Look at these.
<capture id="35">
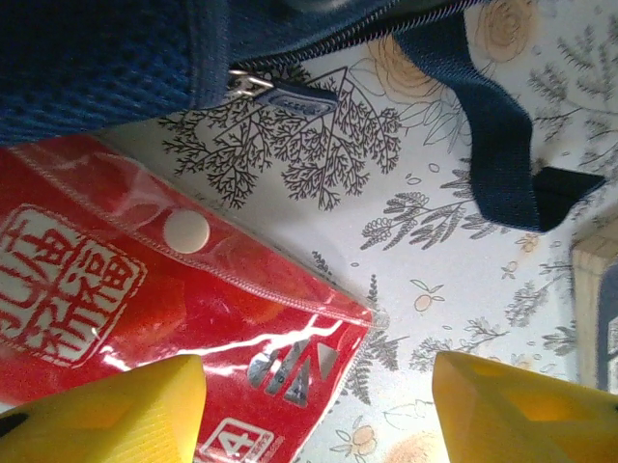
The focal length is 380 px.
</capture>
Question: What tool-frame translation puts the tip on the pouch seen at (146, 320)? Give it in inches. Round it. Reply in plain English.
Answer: Move 2 inches left, 0 inches up and 1 inch forward.

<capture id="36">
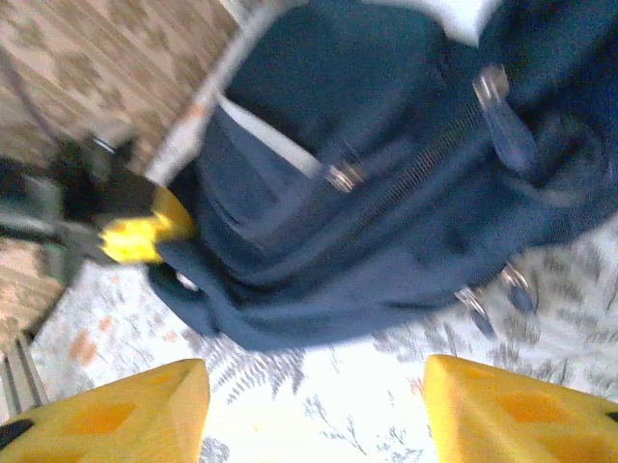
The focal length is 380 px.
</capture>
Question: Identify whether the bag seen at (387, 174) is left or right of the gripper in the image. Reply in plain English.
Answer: My answer: right.

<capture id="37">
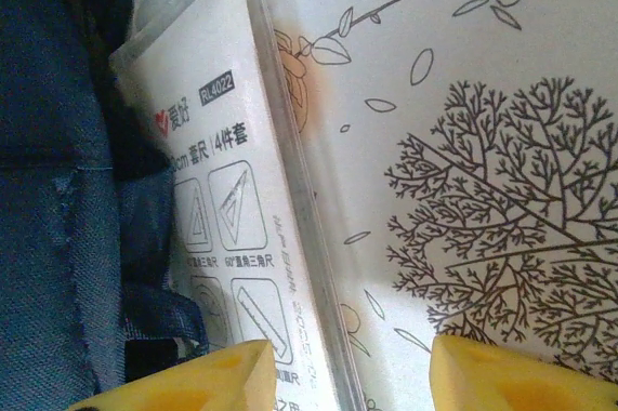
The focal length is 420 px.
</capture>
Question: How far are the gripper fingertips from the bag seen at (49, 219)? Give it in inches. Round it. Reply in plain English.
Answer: 4 inches, roughly.

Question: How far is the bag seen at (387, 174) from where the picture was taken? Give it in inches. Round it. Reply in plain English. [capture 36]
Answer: About 8 inches from the camera.

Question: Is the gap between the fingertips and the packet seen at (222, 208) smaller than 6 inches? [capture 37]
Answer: yes

